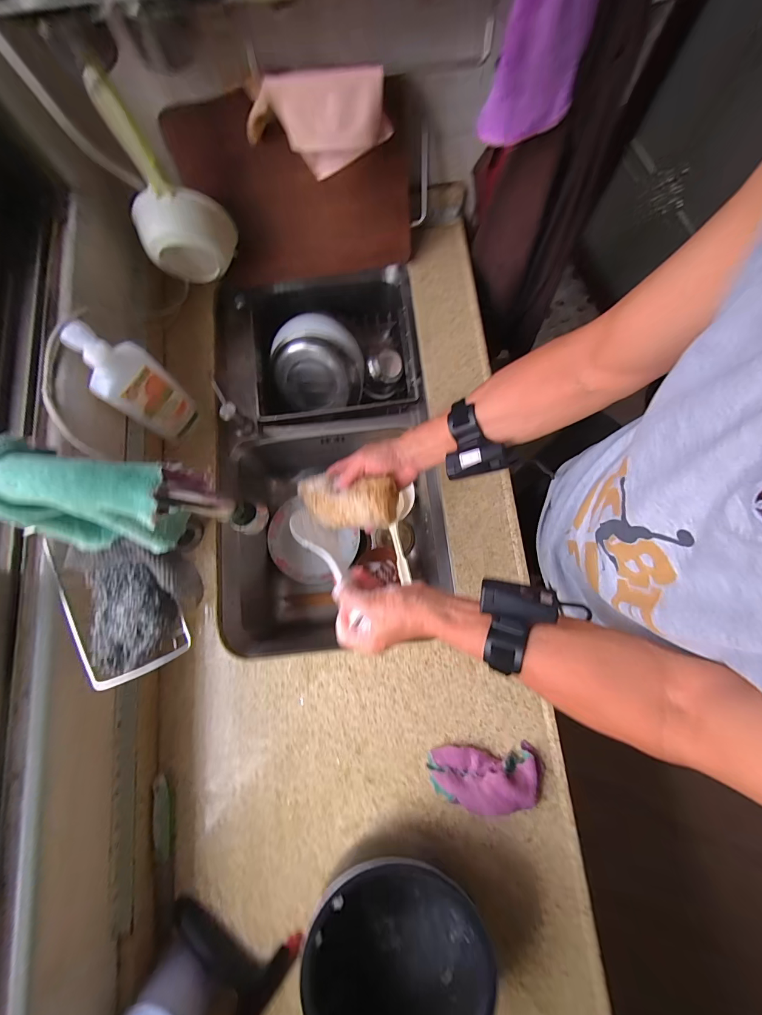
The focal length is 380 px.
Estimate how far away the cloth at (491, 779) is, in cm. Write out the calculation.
Edge pixels: (429, 778), (542, 775)
Real span ≈ 15.6 cm
Span in the image = √((542 − 429)² + (778 − 775)²) = 113 px
Distance = focal length × real span ÷ span in the image = 380 × 15.6 ÷ 113 = 52.5 cm
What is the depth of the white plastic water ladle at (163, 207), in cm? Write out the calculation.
Edge pixels: (83, 81), (234, 256)
Real span ≈ 32.9 cm
Span in the image = √((234 − 83)² + (256 − 81)²) = 231 px
Distance = focal length × real span ÷ span in the image = 380 × 32.9 ÷ 231 = 54.1 cm
